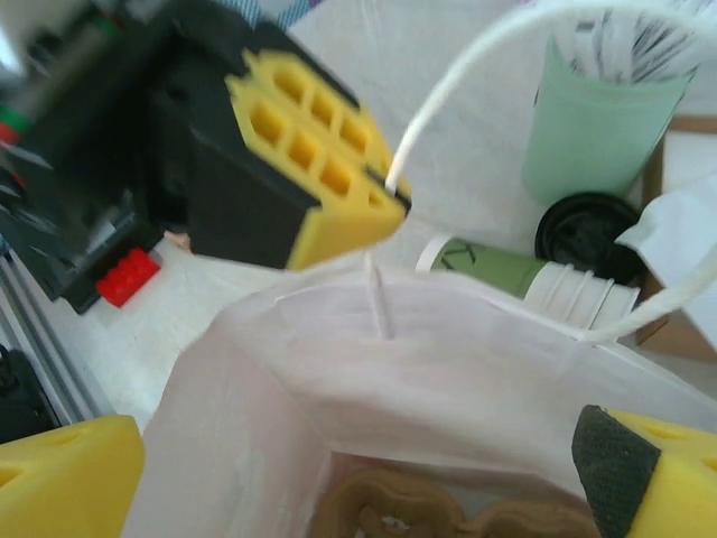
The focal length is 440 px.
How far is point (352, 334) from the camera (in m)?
0.196
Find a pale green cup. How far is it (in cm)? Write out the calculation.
Position in the image: (596, 131)
Endpoints: (534, 118), (653, 148)
Size in pixels = √((653 − 534)² + (148 − 118)²) = 123 px
Physical size ≈ 9.6 cm
Distance from the camera = focal length × physical size ÷ size in pixels = 440 × 9.6 ÷ 123 = 34.3 cm
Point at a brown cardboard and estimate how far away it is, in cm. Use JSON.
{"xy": [670, 335], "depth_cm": 32.9}
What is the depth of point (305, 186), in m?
0.118
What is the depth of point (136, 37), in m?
0.110
